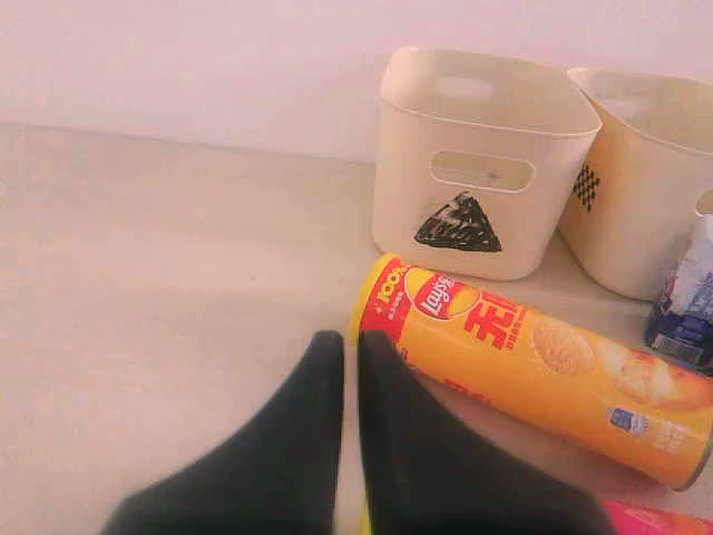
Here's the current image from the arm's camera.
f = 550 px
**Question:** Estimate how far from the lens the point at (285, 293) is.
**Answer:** Approximately 46 cm.

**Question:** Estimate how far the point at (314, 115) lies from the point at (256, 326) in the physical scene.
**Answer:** The distance is about 32 cm.

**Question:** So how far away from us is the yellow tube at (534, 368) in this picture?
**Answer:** I'd say 32 cm.

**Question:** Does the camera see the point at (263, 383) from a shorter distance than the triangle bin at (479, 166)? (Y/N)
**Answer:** Y

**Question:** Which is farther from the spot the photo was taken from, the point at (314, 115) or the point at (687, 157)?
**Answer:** The point at (314, 115) lies farther out.

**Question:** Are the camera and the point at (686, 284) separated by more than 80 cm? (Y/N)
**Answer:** N

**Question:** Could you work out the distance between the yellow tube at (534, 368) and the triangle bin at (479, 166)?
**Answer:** About 23 cm apart.

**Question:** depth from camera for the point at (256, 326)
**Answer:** 42 cm or so.

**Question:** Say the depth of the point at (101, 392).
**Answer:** I'd estimate 35 cm.

